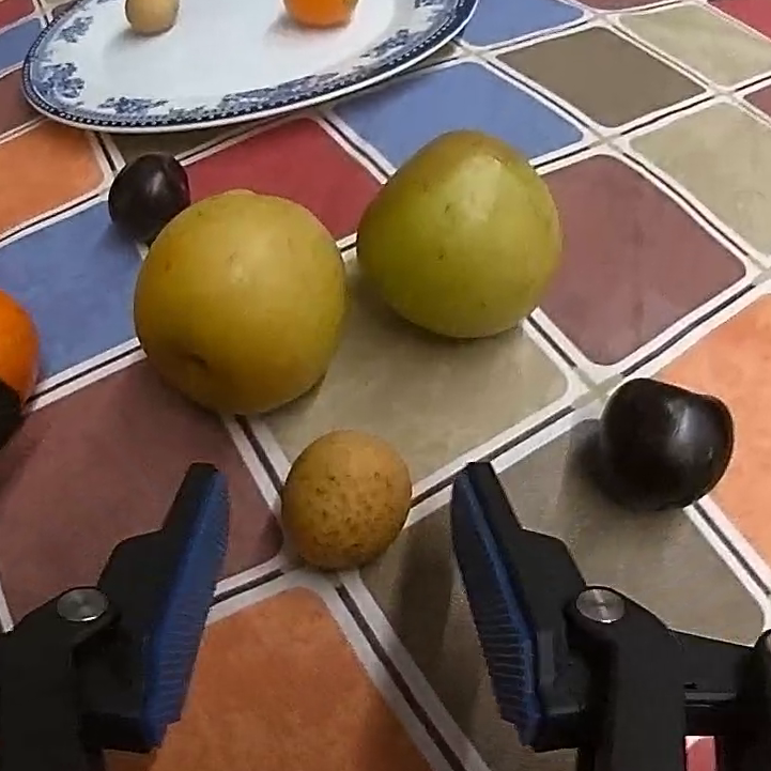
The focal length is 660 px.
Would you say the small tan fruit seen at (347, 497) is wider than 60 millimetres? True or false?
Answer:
False
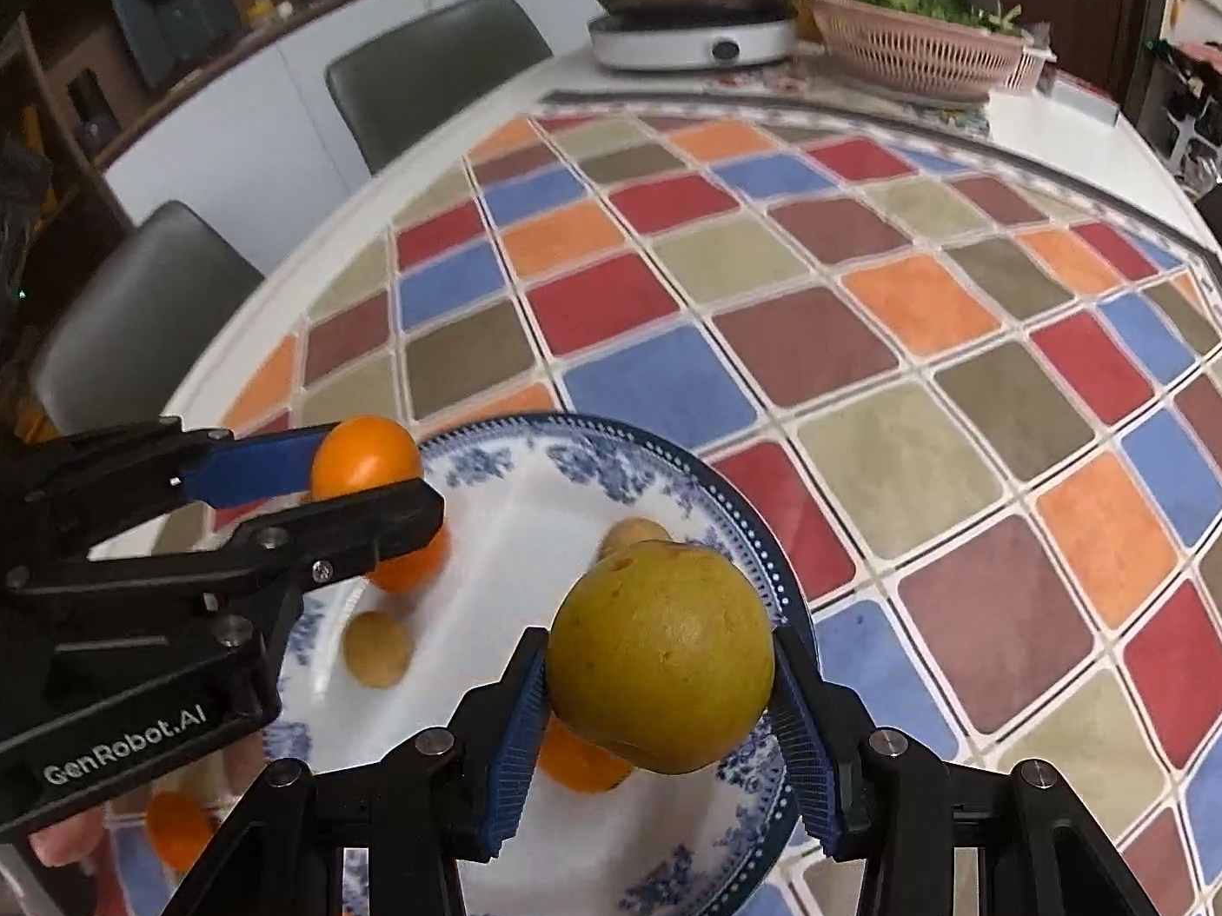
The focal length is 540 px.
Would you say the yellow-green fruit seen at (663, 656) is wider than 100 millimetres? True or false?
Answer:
False
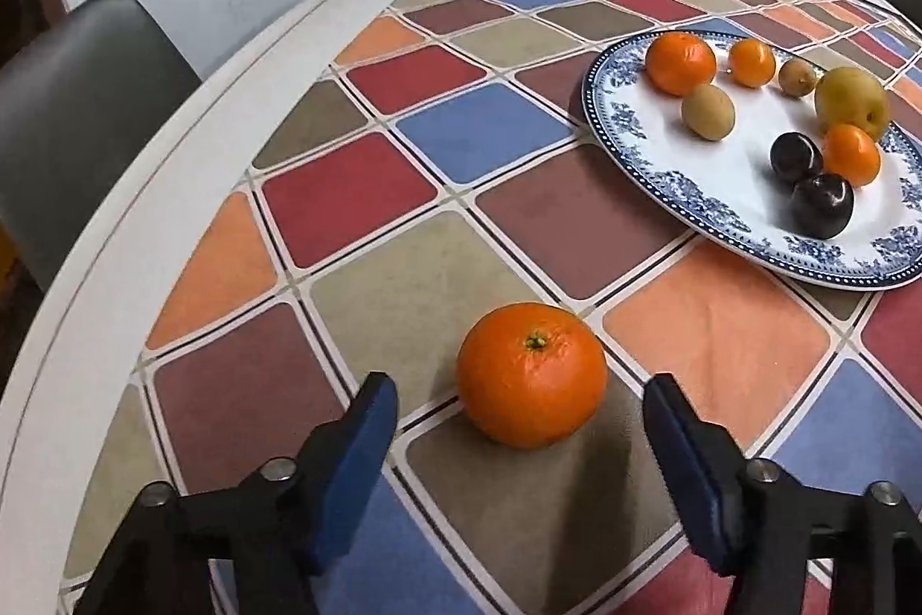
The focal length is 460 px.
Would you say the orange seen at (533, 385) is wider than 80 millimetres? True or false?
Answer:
False
